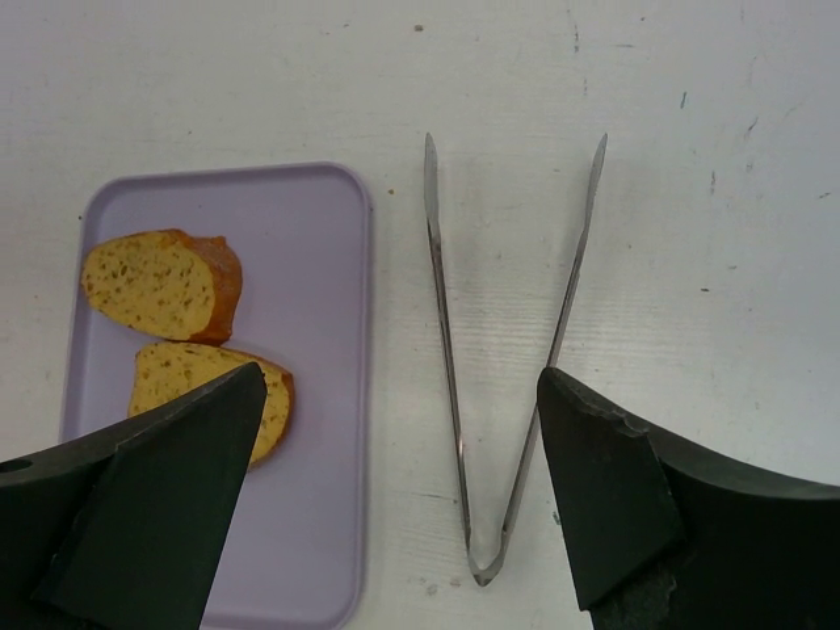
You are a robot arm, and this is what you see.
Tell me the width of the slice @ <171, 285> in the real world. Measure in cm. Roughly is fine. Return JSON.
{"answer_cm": 7}
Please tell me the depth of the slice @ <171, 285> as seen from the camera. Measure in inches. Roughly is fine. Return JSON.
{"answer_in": 14}
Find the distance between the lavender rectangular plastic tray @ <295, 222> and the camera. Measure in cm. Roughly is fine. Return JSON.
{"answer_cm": 36}
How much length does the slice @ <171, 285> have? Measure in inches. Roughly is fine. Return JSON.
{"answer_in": 5}
